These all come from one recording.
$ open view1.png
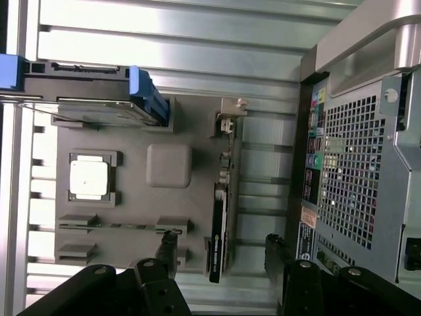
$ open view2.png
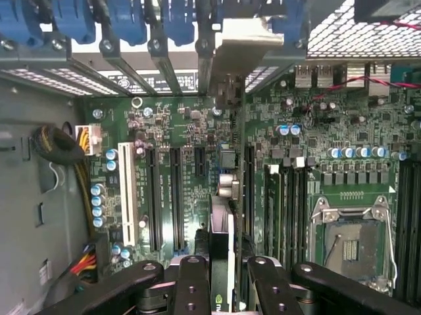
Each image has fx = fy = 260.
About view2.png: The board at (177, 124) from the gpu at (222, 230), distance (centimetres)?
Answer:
12.0 centimeters.
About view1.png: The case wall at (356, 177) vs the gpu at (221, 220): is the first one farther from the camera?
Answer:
No.
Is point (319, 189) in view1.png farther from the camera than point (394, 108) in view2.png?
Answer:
Yes.
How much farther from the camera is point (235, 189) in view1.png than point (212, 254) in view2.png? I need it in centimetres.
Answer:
19.1 centimeters.
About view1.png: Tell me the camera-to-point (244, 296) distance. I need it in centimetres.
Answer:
32.4 centimeters.
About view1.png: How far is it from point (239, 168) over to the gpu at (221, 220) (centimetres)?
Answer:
9.4 centimeters.
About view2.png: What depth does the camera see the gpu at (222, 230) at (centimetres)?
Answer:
12.5 centimeters.
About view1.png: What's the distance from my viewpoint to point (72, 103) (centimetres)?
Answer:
16.3 centimeters.
